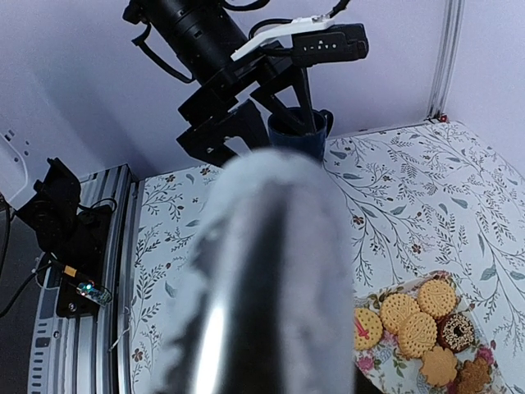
Imagine showing someone this image flipped left-to-right; which object would they see farther left, the brown cookie at (440, 363) or the dark blue cup at (310, 144)?
The brown cookie
Gripper's trailing side when heading for the brown cookie at (440, 363), camera view: left or right?
Left
If you slide a card upward over the picture from the bottom, which of the brown cookie at (440, 363) or the dark blue cup at (310, 144) disappears sooner?
The brown cookie
If the left half of the photo were blacked out, could you still see the part of the floral plate at (394, 373)?
Yes
With depth measured from the camera, does `depth(the brown cookie at (440, 363)) < depth(the dark blue cup at (310, 144))` hold?
Yes
Would the lens need a longer focus distance for the dark blue cup at (310, 144) than for the brown cookie at (440, 363)?
Yes
